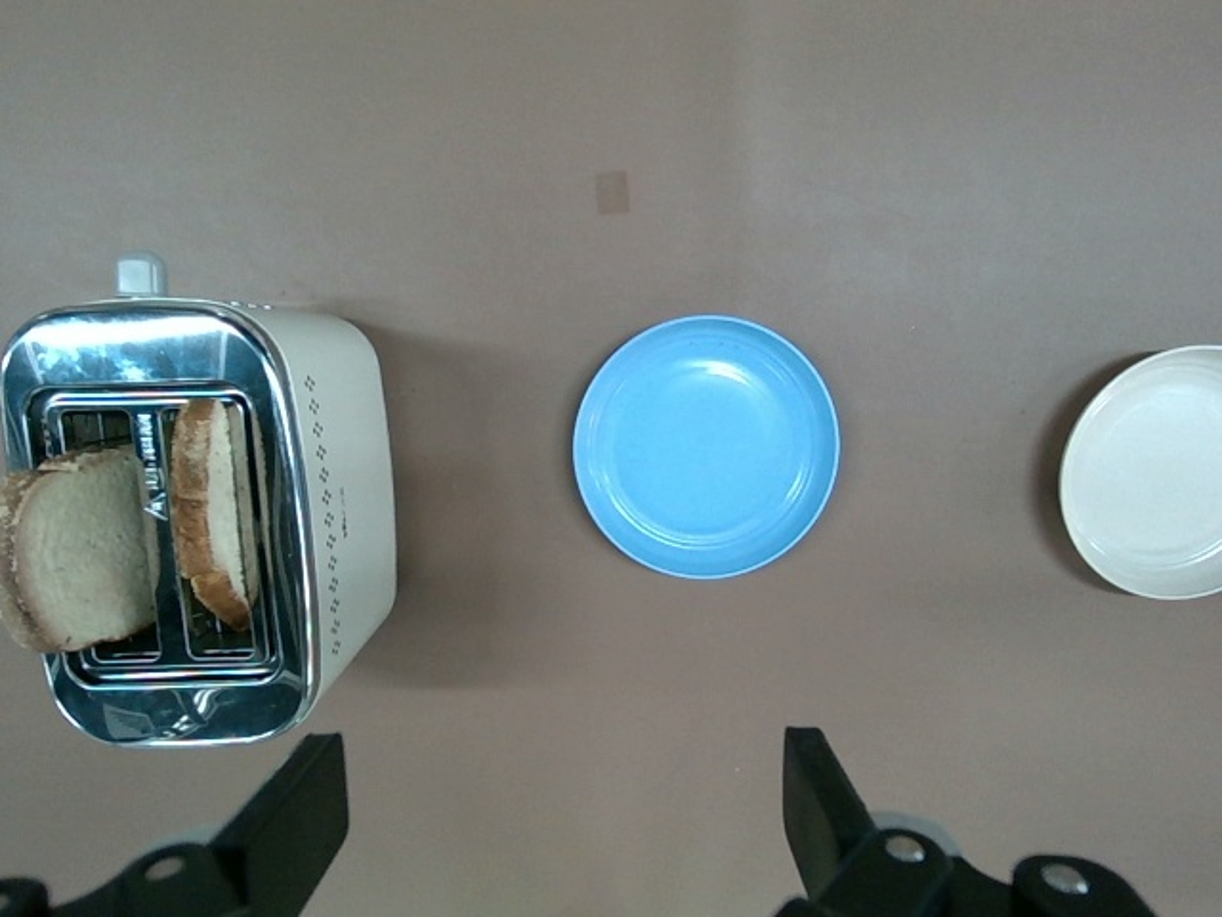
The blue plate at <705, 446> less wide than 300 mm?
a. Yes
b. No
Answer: a. Yes
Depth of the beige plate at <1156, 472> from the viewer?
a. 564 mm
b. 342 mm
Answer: a. 564 mm
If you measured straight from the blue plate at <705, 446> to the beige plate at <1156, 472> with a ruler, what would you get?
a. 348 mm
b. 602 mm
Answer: a. 348 mm
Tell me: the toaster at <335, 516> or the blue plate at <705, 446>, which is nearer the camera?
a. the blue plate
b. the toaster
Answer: b. the toaster
